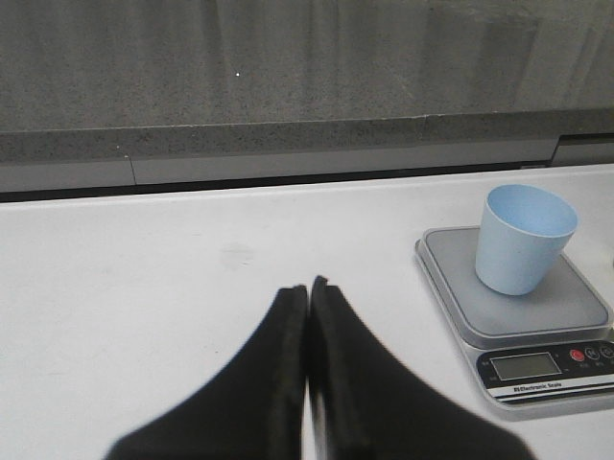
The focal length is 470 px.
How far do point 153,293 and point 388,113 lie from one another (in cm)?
35.4

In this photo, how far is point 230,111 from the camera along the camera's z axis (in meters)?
0.591

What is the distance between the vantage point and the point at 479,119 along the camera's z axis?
619 mm

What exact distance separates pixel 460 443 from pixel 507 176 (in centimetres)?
67.5

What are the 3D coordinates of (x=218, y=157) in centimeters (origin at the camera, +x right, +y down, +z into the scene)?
(-11.5, -6.6, 60.3)

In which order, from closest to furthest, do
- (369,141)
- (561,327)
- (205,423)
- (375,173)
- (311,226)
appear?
(205,423) < (561,327) < (311,226) < (369,141) < (375,173)

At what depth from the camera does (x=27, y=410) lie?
14.55 inches

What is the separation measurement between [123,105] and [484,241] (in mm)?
452

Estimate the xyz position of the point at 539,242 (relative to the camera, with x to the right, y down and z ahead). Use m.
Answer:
(0.187, 0.028, 0.383)

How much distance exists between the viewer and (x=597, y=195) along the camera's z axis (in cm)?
64.2

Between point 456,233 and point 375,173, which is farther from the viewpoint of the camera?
point 375,173

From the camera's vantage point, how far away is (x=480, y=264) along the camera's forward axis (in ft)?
1.457

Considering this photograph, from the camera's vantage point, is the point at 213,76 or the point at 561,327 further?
the point at 213,76

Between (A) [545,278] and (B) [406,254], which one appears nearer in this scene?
(A) [545,278]

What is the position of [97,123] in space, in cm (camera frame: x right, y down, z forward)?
(-24.5, -10.0, 55.2)

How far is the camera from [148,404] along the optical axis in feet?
1.238

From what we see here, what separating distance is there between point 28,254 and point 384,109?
449 mm

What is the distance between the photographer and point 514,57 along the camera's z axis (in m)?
0.798

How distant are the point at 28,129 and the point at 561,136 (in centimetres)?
69.5

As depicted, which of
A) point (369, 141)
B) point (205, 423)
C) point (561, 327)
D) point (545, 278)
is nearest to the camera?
point (205, 423)

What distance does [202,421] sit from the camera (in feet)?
0.203

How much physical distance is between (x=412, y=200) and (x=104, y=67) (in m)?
0.480

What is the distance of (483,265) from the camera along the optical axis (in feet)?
1.438
